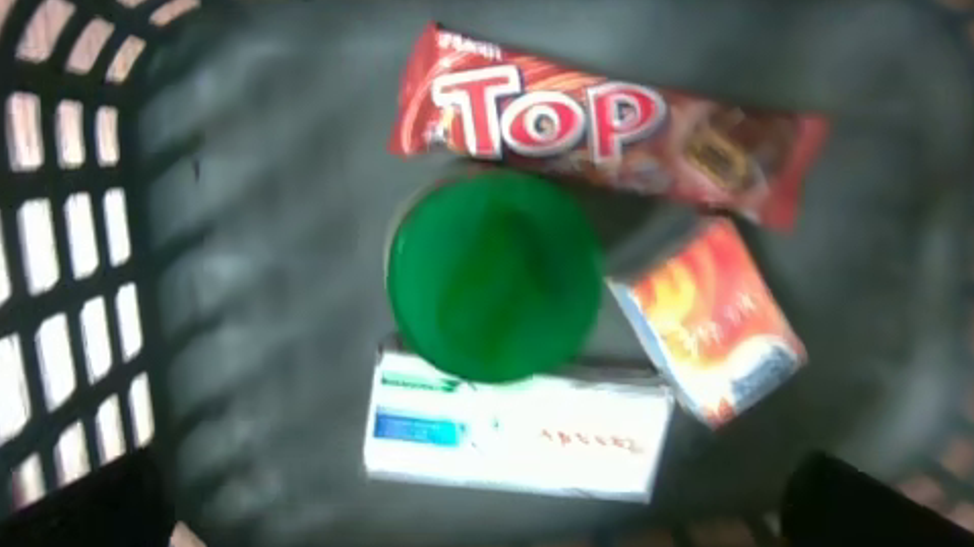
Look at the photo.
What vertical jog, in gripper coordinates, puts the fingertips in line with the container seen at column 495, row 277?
The gripper should go 21 mm down.
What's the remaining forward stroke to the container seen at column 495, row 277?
I'd say 103 mm.
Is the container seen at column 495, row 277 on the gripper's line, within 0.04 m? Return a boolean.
true
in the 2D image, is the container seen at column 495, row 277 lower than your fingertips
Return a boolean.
False.
